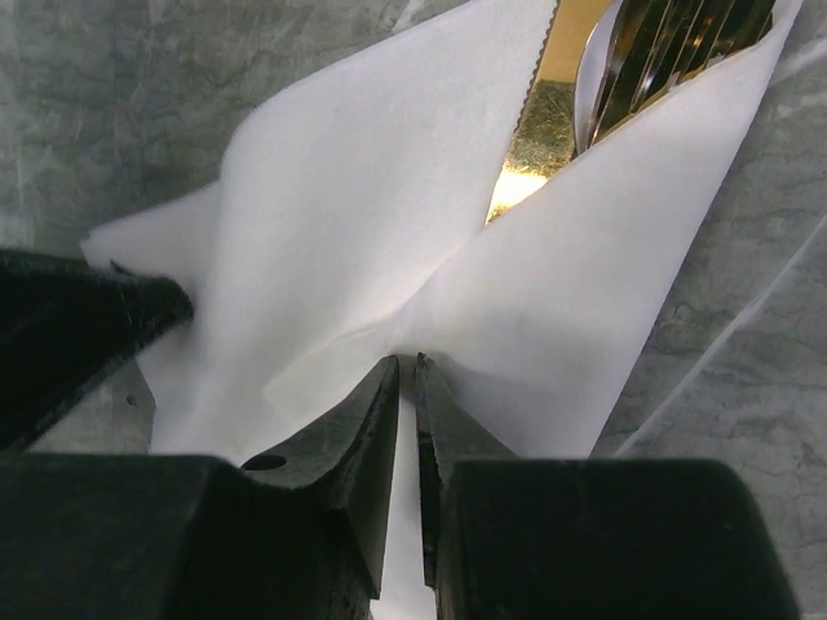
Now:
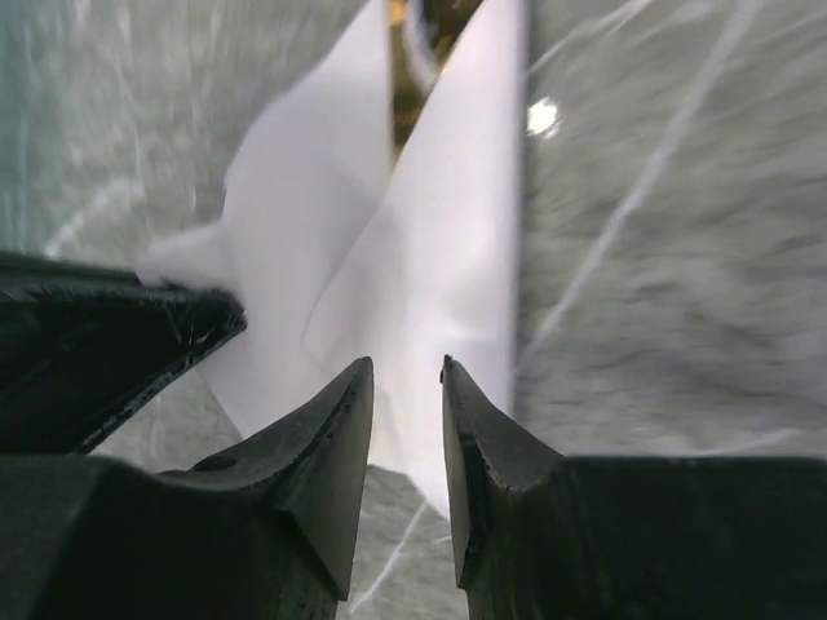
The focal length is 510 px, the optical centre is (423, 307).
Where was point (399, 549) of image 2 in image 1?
out of view
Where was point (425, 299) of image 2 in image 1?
hidden
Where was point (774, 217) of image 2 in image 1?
out of view
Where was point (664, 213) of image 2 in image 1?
[778, 336]
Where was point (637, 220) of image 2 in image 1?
[742, 341]
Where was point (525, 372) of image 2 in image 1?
hidden
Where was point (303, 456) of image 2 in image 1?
on the gripper
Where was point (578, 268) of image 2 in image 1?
[658, 392]
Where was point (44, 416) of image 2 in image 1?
moved
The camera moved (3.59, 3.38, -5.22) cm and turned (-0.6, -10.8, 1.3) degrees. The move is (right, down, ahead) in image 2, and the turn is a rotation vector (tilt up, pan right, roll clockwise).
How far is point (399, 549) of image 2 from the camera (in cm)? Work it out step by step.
In image 1: out of view, so can't triangulate
Estimated depth: about 24.1 cm
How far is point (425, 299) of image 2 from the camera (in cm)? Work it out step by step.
In image 1: hidden, so can't triangulate
Estimated depth: about 20.2 cm
